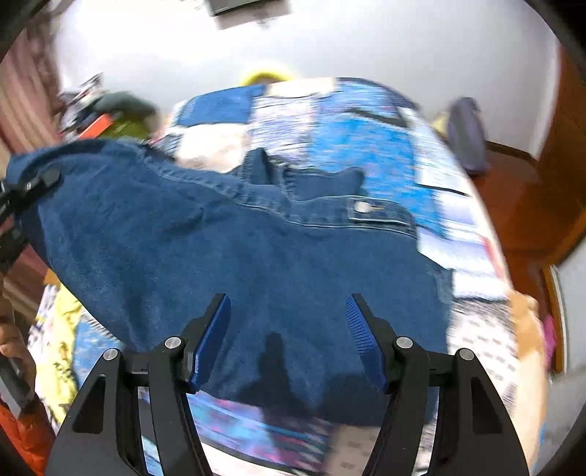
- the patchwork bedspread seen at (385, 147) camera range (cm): 39.2
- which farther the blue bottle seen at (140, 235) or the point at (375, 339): not found
